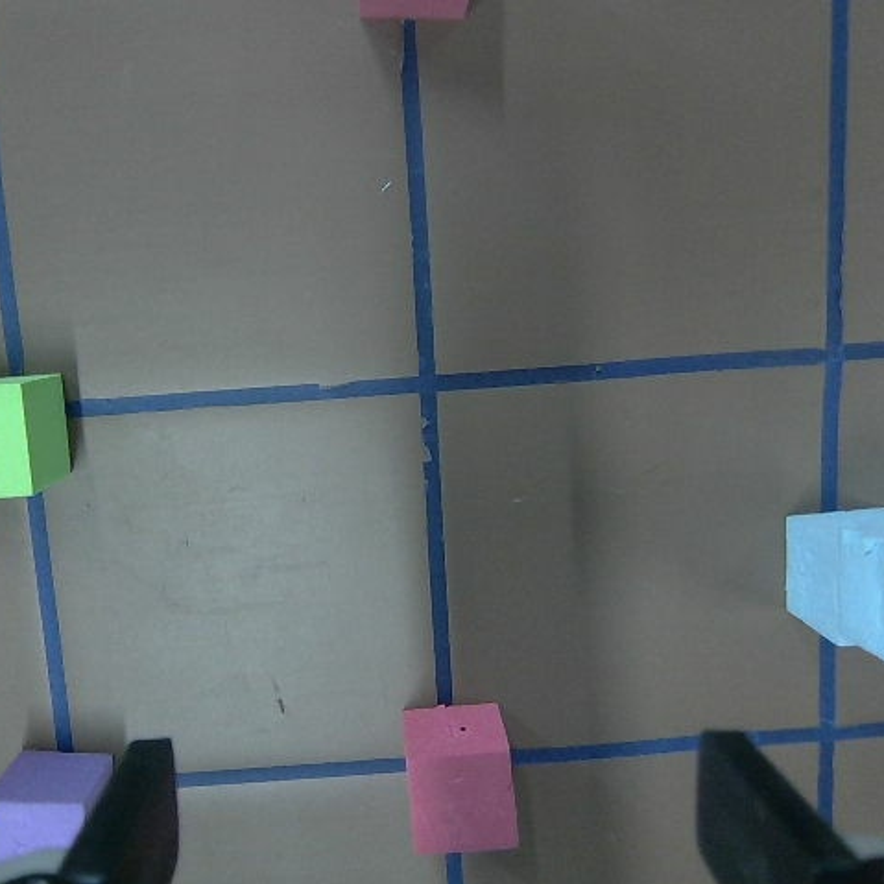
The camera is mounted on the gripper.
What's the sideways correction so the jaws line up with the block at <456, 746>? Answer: Right: 4.1cm.
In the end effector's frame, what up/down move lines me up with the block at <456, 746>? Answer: Down: 15.3cm.
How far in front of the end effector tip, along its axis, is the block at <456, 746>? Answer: About 32.4cm.
